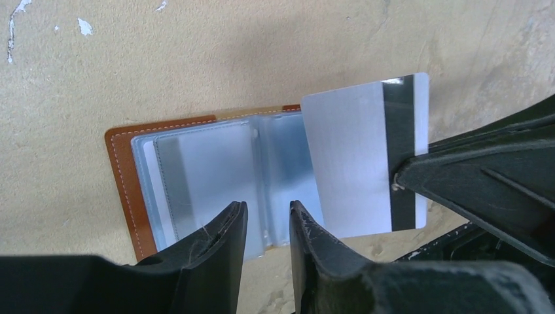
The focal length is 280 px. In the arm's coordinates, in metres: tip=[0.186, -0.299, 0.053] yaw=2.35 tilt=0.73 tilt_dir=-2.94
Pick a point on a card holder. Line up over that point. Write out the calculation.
Card holder: at (125, 190)
Going straight down, the gripper lands at: (245, 187)
Gap right in the image ≈ -0.067 m
Gap up in the image ≈ 0.006 m
Image right, in the arm's axes = (cos(yaw), sin(yaw)) = (cos(2.35), sin(2.35)) = (-0.703, 0.711)
Image up, in the arm's axes = (-sin(yaw), cos(yaw)) = (-0.711, -0.703)
Move = gap right × image right + gap up × image up = -0.067 × (-0.703, 0.711) + 0.006 × (-0.711, -0.703) = (0.043, -0.052) m
Target = tip + move = (0.186, -0.299) + (0.043, -0.052) = (0.229, -0.351) m
Length of the move = √(0.043² + (-0.052)²) = 0.067 m
Lined up to begin with (within 0.02 m)? 0.067 ≥ 0.02, so no
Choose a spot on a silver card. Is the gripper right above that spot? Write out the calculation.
Silver card: at (347, 157)
Going straight down, the gripper lands at: (245, 187)
Gap right in the image ≈ 0.032 m
Gap up in the image ≈ 0.028 m
Image right, in the arm's axes = (cos(yaw), sin(yaw)) = (cos(2.35), sin(2.35)) = (-0.703, 0.711)
Image up, in the arm's axes = (-sin(yaw), cos(yaw)) = (-0.711, -0.703)
Move = gap right × image right + gap up × image up = 0.032 × (-0.703, 0.711) + 0.028 × (-0.711, -0.703) = (-0.042, 0.003) m
Target = tip + move = (0.186, -0.299) + (-0.042, 0.003) = (0.144, -0.296) m
Length of the move = √((-0.042)² + 0.003²) = 0.042 m
Lined up (within 0.02 m)? 0.042 ≥ 0.02, so no
